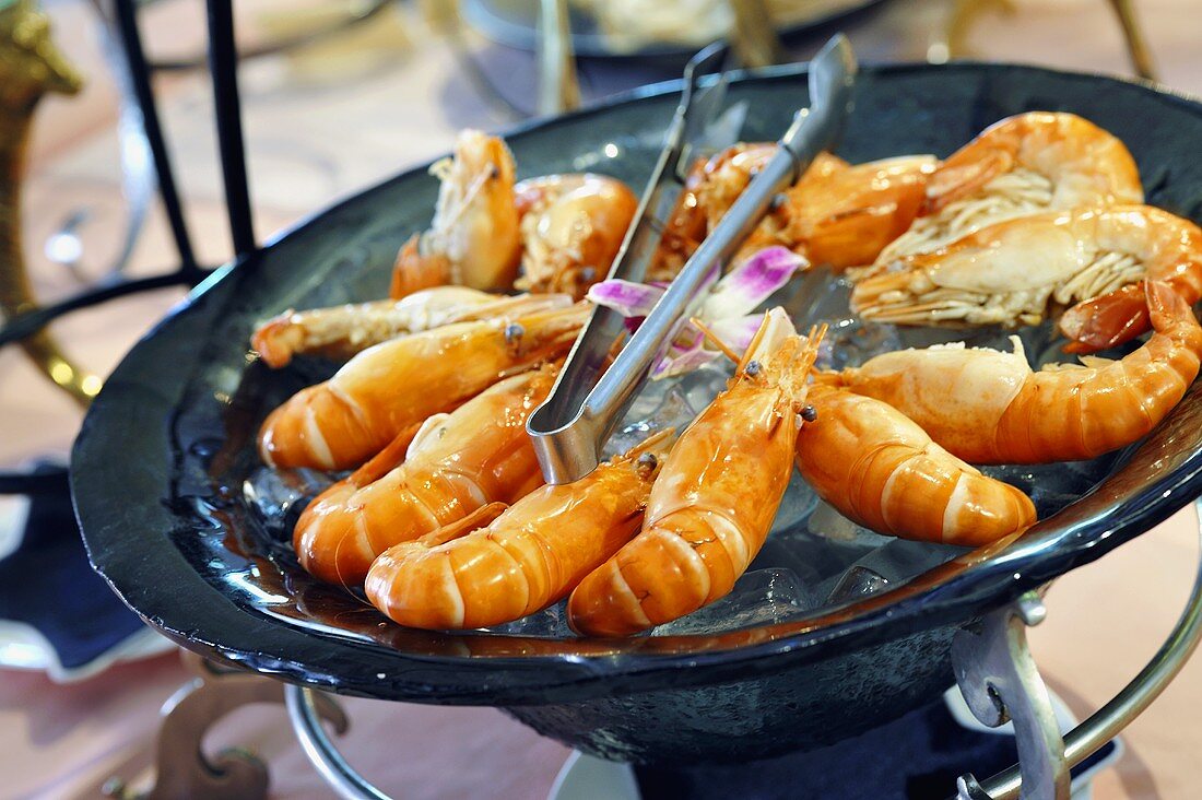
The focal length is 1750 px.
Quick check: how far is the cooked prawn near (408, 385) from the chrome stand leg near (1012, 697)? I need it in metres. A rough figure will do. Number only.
0.24
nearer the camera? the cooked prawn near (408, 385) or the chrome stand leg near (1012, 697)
chrome stand leg
